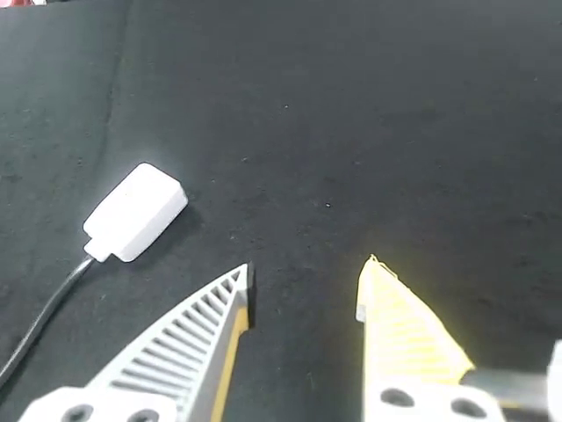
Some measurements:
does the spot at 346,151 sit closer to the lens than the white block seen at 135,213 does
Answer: no
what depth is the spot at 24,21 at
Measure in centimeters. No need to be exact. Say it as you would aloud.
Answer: thirty-seven centimetres
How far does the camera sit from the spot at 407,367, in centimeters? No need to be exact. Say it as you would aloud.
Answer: eight centimetres
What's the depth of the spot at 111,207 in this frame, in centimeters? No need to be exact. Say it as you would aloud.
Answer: twenty-two centimetres
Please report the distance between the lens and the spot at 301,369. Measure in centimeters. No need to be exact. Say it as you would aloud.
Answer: nineteen centimetres
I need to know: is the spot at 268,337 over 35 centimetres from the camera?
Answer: no
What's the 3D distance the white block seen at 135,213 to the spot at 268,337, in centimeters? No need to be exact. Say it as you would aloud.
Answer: ten centimetres
